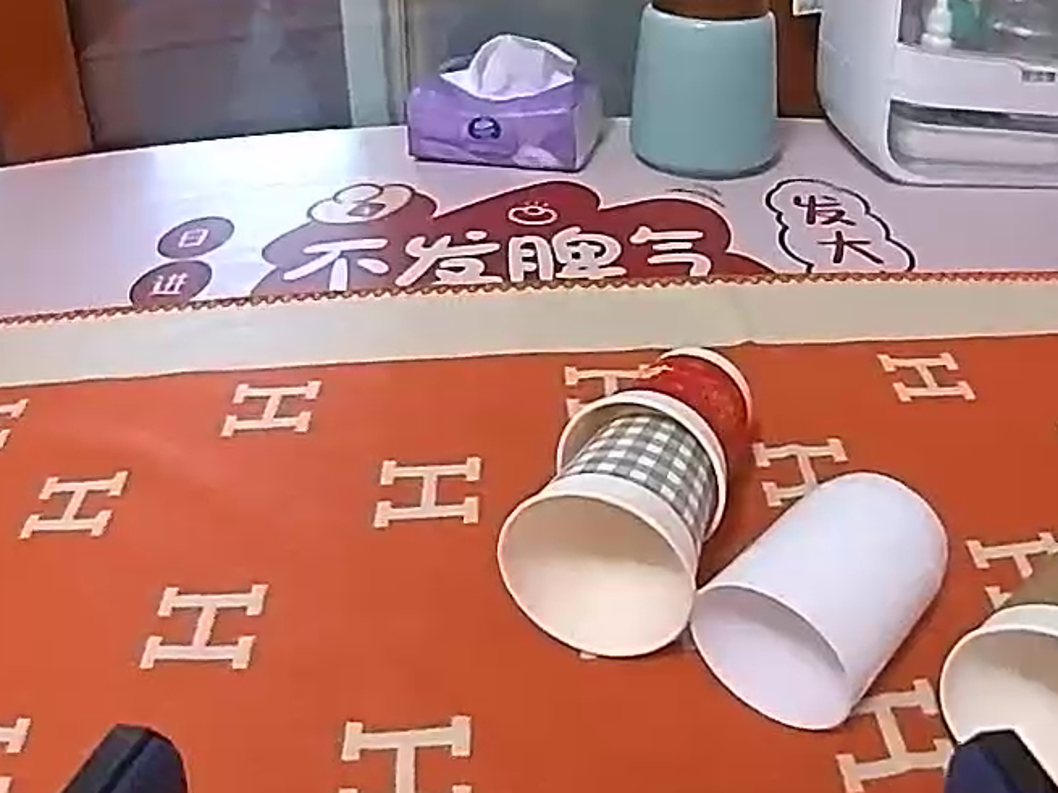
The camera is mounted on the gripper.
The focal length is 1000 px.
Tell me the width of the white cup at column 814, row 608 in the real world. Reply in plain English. I'd estimate 61 mm.
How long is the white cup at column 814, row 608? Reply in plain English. 100 mm or so.
